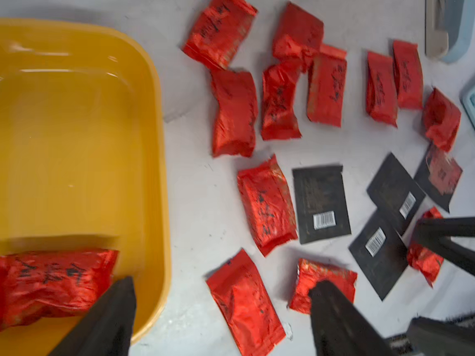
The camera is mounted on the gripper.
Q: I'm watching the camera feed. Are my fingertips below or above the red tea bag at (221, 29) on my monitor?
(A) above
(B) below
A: B
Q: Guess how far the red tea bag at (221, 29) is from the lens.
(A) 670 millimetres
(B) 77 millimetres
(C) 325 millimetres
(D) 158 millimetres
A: C
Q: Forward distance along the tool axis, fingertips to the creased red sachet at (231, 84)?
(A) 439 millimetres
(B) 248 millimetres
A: B
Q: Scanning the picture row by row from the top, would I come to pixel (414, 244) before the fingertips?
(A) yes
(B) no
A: A
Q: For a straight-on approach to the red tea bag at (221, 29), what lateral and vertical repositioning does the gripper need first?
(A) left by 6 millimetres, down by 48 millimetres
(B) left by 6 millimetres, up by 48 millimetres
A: B
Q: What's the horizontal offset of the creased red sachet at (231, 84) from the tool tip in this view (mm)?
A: right by 6 millimetres
